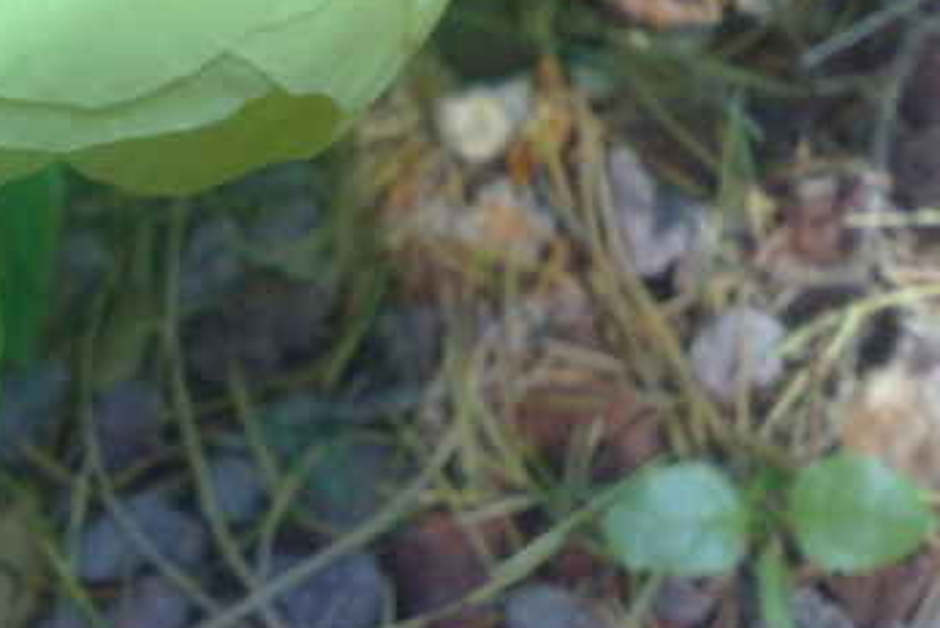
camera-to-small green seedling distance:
0.432 m
